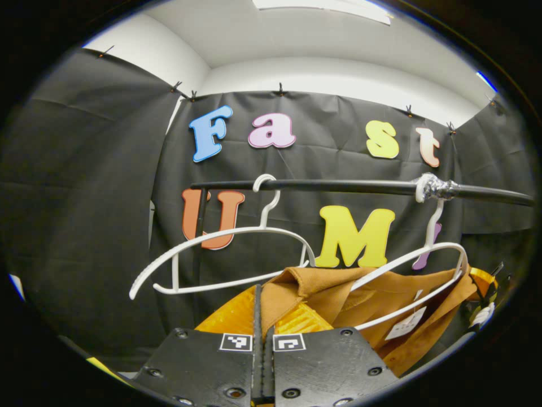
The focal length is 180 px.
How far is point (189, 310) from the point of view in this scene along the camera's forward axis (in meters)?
0.702

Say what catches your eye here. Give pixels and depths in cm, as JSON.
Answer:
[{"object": "black rail", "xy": [345, 186], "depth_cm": 20.0}, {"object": "brown garment", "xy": [390, 299], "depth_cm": 14.5}]

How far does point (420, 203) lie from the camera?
642mm

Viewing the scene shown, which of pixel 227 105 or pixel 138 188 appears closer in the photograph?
pixel 138 188

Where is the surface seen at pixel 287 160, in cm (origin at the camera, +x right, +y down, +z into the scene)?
(6.8, -20.6, 75.6)

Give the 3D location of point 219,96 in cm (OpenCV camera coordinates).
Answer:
(-28.1, -66.9, 81.9)

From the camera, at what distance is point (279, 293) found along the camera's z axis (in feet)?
0.409

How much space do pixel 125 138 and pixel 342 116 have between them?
3.330ft

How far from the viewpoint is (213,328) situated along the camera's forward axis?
7.3 cm

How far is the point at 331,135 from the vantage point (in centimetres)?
74.1

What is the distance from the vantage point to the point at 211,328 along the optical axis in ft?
0.240

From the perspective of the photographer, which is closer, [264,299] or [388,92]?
[264,299]

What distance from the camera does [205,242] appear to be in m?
0.730

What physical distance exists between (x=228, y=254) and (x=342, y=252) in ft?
1.531

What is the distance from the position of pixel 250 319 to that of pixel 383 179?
0.789 metres

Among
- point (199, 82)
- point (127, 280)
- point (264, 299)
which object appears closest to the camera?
point (264, 299)

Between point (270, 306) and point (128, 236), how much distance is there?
2.698ft

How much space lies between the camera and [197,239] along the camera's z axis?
0.607ft
